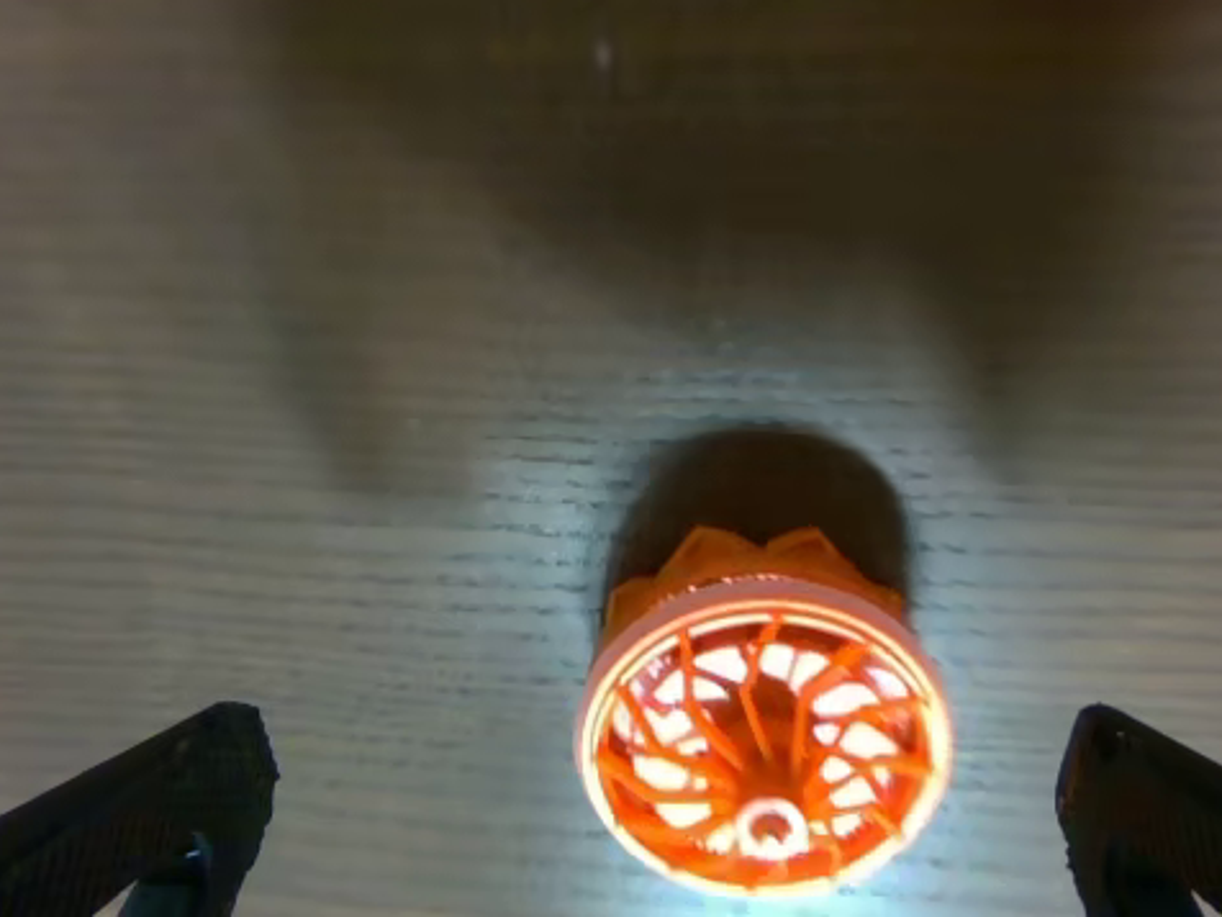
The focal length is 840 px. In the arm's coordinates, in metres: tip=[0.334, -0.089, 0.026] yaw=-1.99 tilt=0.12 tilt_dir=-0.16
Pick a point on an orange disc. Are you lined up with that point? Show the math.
Orange disc: at (761, 723)
Spot straight below the gripper: (647, 668)
Offset right in the image ≈ 0.015 m
Offset up in the image ≈ -0.006 m
Image right, in the arm's axes = (cos(yaw), sin(yaw)) = (cos(-1.99), sin(-1.99)) = (-0.407, -0.913)
Image up, in the arm's axes = (-sin(yaw), cos(yaw)) = (0.913, -0.407)
Move = offset right * image right + offset up * image up = 0.015 * (-0.407, -0.913) + (-0.006) * (0.913, -0.407) = (-0.012, -0.011) m
Target = tip + move = (0.334, -0.089) + (-0.012, -0.011) = (0.322, -0.100) m
Length of the move = sqrt((-0.012)^2 + (-0.011)^2) = 0.016 m
Lined up (within 0.02 m)? 0.016 < 0.02, so yes
